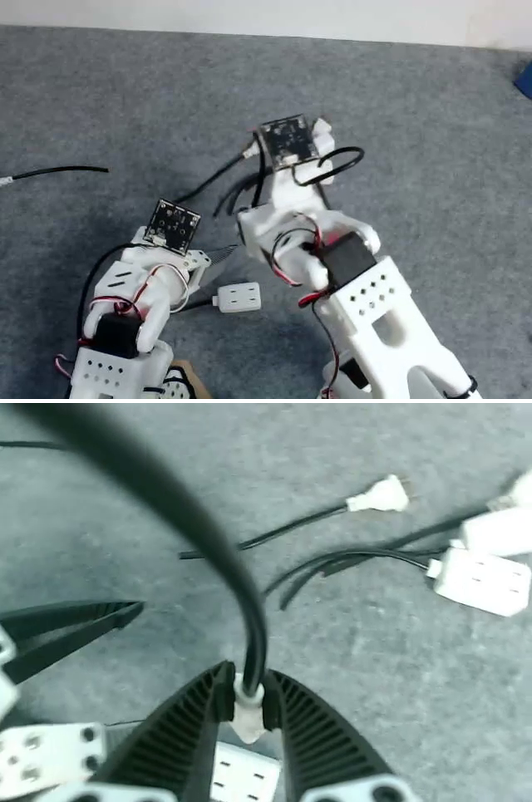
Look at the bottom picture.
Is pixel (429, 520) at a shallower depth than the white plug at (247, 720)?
No
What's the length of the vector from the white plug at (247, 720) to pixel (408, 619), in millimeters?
157 mm
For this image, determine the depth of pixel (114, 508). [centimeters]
29.9 cm
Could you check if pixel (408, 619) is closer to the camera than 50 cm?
Yes
